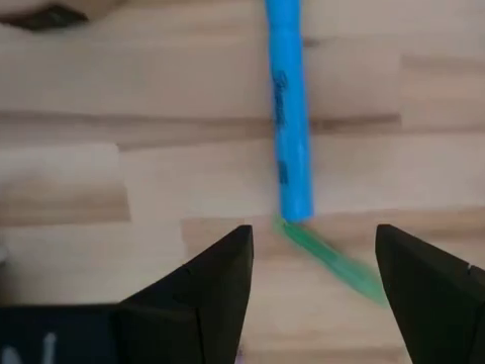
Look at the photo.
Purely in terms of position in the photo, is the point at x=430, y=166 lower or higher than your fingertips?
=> Higher.
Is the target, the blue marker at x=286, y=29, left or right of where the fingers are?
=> Left.
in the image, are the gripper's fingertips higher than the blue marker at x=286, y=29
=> No.
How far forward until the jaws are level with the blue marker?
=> Roughly 6.6cm.
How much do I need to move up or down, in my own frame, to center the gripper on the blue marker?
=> Up: 7.1cm.
